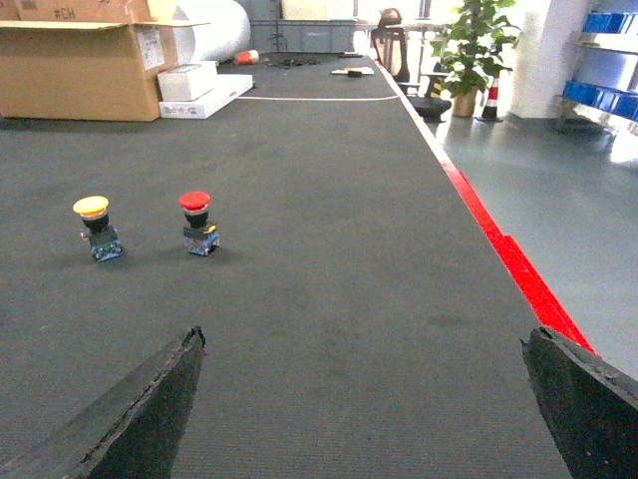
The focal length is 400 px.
camera depth of pixel column 146, row 107	44.4 in
larger camera distance pixel column 131, row 245 or pixel column 193, row 318	pixel column 131, row 245
deeper of pixel column 172, row 135 and pixel column 475, row 324	pixel column 172, row 135
